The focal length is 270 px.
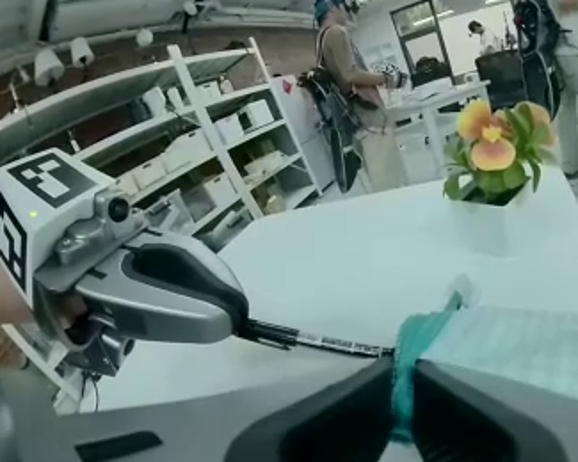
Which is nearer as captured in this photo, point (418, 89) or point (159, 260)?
point (159, 260)

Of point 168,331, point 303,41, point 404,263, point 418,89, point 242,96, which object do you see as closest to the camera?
point 168,331

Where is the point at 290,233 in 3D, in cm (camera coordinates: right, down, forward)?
(0.3, 0.5, 56.6)

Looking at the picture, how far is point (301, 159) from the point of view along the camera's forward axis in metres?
3.271

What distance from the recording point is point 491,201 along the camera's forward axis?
7.80 inches

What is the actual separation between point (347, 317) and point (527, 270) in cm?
18.9

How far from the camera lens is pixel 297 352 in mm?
271

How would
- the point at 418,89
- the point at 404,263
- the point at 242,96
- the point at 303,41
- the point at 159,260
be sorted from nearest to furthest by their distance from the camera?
1. the point at 159,260
2. the point at 404,263
3. the point at 418,89
4. the point at 242,96
5. the point at 303,41

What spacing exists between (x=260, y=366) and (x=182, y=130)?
2937mm

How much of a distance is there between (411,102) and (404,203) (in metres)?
1.480

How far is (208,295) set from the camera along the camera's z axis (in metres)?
0.180

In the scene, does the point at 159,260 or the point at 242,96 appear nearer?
the point at 159,260

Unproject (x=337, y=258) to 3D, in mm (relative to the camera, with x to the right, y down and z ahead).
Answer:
(68, 40, 390)

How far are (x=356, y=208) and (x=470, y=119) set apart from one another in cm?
34.7

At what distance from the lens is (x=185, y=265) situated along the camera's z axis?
210mm

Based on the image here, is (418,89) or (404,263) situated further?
(418,89)

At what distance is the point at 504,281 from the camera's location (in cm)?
18.6

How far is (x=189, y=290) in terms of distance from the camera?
0.180 metres

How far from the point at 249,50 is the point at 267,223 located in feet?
9.237

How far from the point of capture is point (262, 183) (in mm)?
2920

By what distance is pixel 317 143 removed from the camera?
350.4cm

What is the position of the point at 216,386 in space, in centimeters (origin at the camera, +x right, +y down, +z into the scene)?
(-9.2, 17.0, 29.6)

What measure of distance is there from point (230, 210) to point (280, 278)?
2156mm
